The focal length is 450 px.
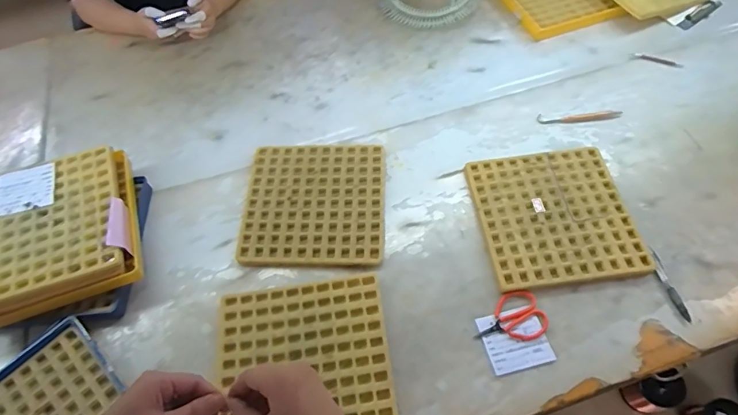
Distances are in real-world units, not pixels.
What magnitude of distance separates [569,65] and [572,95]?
0.10m

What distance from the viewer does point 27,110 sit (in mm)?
1066

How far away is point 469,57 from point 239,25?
23.24 inches

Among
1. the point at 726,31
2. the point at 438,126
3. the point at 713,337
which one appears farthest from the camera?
the point at 726,31

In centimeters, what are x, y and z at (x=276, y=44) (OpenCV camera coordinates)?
(-23.0, -40.4, 111.8)

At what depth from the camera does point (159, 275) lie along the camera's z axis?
794mm

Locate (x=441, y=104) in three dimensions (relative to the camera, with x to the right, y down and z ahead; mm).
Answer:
(156, -224, 978)

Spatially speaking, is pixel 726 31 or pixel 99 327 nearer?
pixel 99 327

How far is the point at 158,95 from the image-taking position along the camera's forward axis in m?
1.05

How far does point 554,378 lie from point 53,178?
0.90m

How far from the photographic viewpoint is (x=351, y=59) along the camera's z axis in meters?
1.07

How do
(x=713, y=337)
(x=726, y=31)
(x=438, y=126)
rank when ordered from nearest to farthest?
(x=713, y=337) < (x=438, y=126) < (x=726, y=31)

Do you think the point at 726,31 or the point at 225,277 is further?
the point at 726,31

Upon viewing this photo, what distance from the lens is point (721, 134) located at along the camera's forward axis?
89.0 centimetres

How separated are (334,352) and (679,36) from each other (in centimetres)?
104.6

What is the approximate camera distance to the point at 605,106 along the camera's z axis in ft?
3.09

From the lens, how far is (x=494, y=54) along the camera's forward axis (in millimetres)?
1052

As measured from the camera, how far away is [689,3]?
1.07 meters

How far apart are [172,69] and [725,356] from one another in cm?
179.2

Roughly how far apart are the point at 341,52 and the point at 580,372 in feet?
2.73

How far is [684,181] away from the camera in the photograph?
2.738 ft

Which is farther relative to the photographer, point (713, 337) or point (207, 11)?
point (207, 11)

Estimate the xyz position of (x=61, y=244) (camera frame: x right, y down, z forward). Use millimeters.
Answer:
(-504, 61, 740)
